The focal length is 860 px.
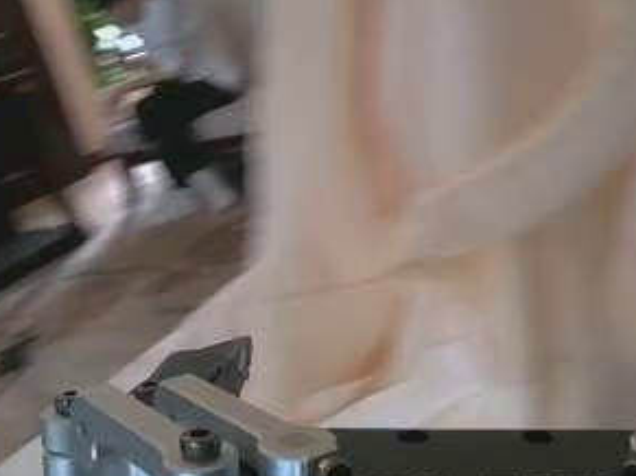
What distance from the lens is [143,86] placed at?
12.225 feet

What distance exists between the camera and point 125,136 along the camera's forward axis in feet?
13.175

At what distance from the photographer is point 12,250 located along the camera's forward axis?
3.734m

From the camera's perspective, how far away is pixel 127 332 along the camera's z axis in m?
2.714

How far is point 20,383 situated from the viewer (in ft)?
8.512

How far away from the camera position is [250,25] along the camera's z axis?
14.007 feet

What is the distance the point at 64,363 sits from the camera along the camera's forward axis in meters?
2.620

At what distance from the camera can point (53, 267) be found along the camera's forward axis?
364.8 cm
